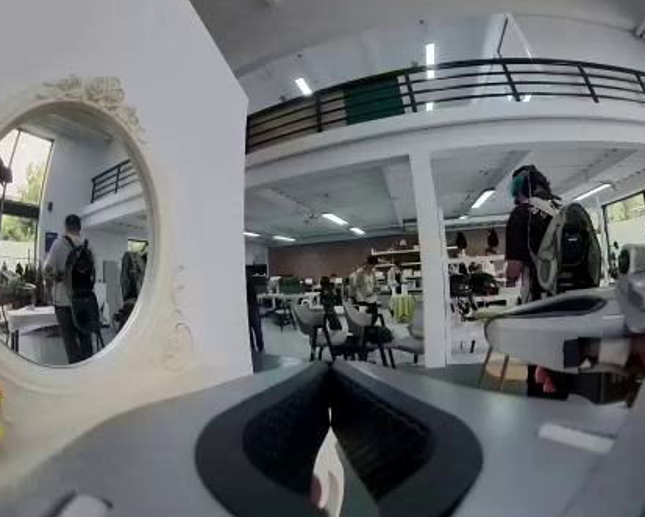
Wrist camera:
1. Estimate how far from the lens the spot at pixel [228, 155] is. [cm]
90 cm.
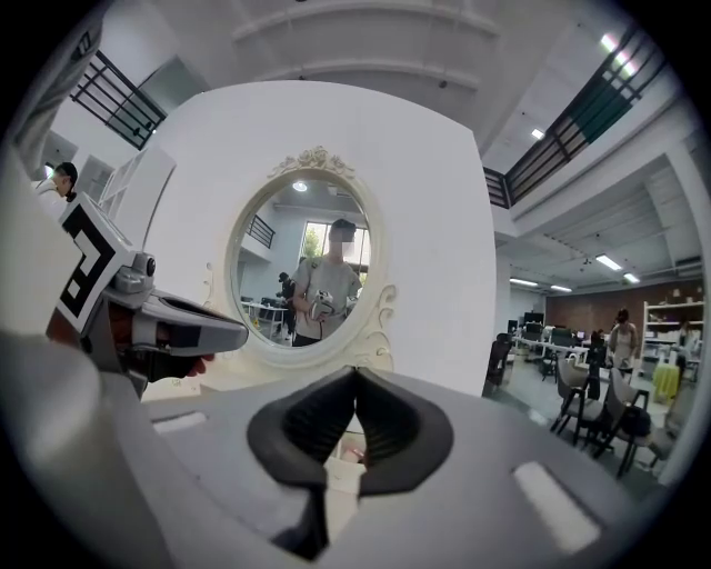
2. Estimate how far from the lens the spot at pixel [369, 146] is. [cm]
50 cm.
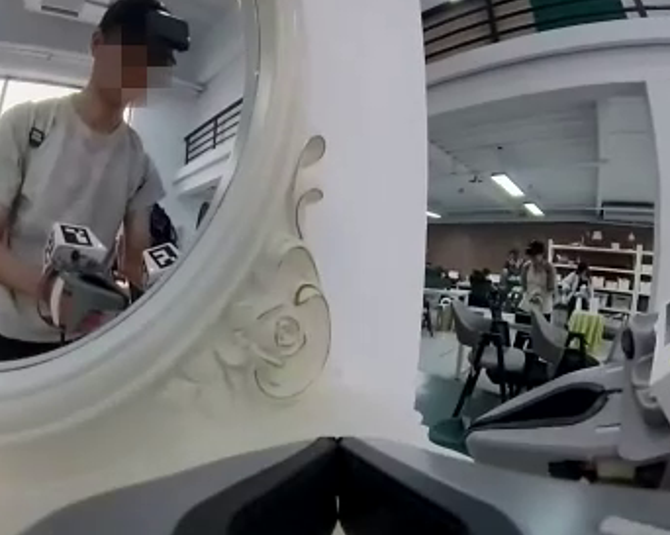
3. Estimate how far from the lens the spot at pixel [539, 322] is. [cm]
154 cm.
